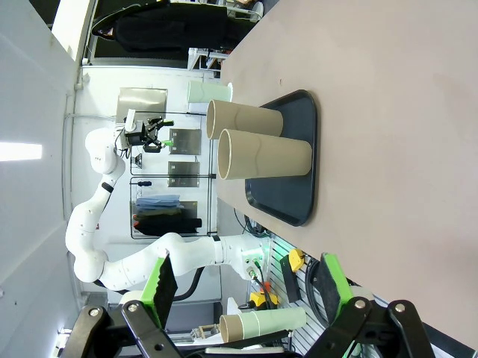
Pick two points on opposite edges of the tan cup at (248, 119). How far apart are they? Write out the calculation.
Real size ≈ 16.9 cm
Edges: (207, 119), (282, 119)
Size in pixels = 282 - 207 = 75 px
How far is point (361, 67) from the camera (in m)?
0.35
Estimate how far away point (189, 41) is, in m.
2.21
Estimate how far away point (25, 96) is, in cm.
219.2
